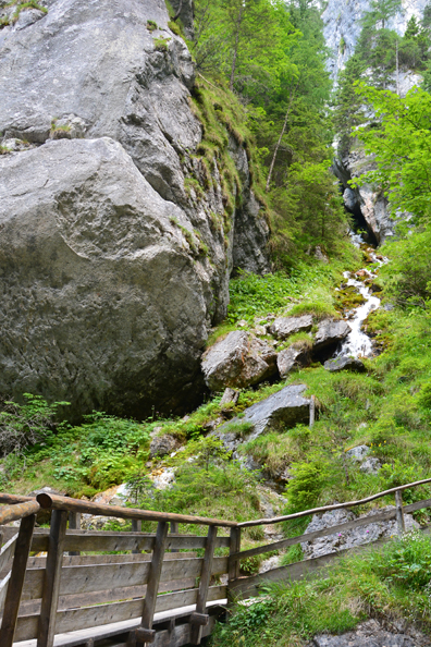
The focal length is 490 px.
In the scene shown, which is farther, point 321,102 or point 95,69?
point 321,102

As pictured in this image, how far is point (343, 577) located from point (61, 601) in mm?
3796

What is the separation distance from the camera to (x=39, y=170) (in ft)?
41.2

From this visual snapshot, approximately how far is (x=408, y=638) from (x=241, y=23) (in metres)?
24.4

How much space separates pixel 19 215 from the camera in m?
12.0

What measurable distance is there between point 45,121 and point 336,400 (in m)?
10.9

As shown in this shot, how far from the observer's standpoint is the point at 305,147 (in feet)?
81.8

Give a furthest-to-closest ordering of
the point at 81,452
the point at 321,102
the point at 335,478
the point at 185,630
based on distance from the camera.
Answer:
the point at 321,102 → the point at 81,452 → the point at 335,478 → the point at 185,630

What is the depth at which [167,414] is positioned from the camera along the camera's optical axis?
46.2 ft

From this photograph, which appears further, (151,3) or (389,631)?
(151,3)

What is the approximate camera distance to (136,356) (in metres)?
13.3

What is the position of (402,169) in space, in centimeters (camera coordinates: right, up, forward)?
(462, 380, 1218)

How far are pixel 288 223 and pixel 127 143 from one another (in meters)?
11.0

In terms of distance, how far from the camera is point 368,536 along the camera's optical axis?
707 centimetres

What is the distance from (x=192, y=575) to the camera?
5340 millimetres

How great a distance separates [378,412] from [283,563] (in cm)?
509

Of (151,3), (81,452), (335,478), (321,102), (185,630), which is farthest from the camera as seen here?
(321,102)

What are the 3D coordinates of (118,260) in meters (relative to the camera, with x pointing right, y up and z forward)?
(-2.47, 1.57, 12.45)

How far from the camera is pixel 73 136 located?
44.1 ft

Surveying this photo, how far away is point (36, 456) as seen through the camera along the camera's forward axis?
12319 millimetres

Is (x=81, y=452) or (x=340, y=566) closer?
(x=340, y=566)

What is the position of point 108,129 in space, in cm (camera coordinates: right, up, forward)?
(-291, 526, 1351)

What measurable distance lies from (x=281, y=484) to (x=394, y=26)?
56.2 m
